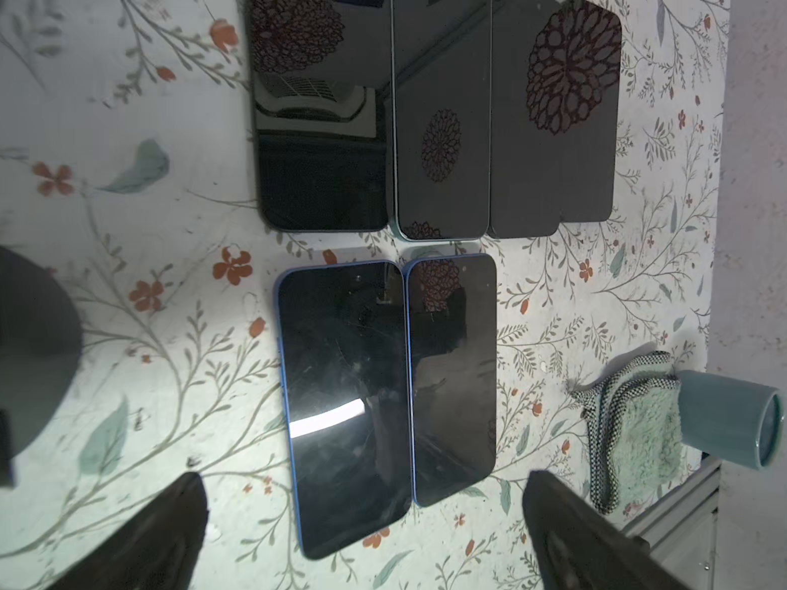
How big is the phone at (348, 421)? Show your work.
True size: about 14.7 cm
Endpoints: (338, 265), (356, 541)
Apparent size = sqrt((356 - 338)^2 + (541 - 265)^2) = 277 px
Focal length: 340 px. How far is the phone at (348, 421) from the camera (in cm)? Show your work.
Depth = focal length * true size / apparent size = 340 * 14.7 / 277 = 18.0 cm
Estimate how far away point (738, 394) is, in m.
0.320
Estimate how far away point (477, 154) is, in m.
0.209
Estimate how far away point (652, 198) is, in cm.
32.8
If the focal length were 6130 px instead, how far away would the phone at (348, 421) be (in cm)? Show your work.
Depth = focal length * true size / apparent size = 6130 * 14.7 / 277 = 325.3 cm
